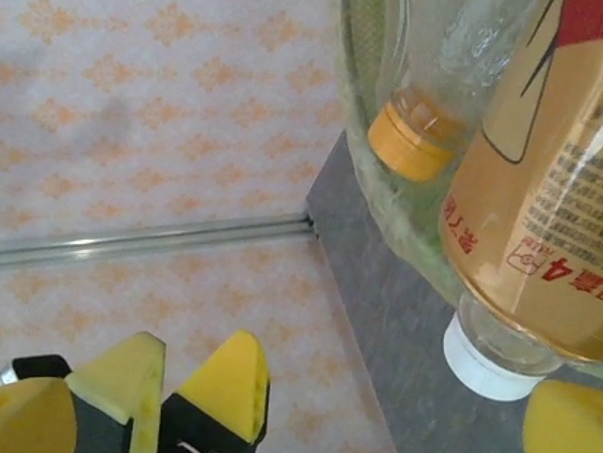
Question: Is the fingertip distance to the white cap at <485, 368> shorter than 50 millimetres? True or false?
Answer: false

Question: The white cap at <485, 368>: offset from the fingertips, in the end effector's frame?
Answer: right: 52 millimetres, down: 42 millimetres, forward: 53 millimetres

